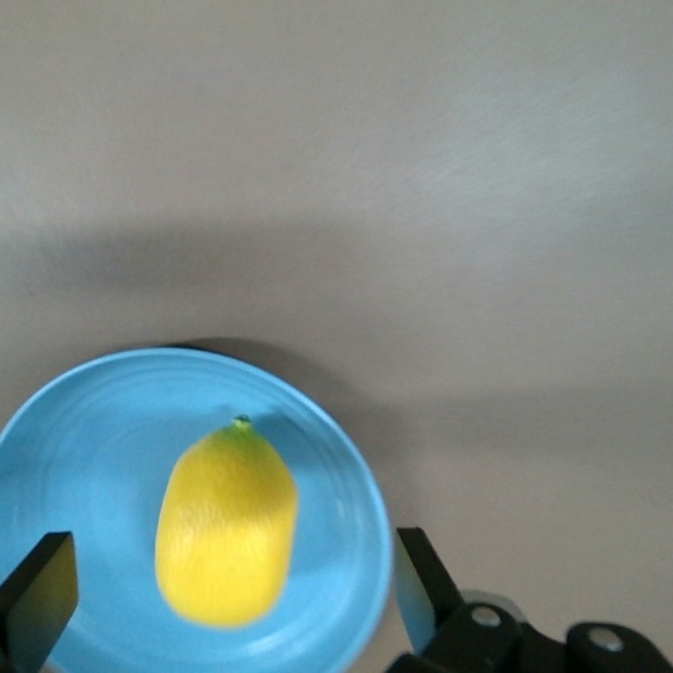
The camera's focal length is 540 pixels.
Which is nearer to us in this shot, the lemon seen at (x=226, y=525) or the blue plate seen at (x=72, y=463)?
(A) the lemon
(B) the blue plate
(A) the lemon
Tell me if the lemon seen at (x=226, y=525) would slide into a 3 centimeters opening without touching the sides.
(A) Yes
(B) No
(B) No
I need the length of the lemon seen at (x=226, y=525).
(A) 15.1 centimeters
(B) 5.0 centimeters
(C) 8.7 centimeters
(C) 8.7 centimeters
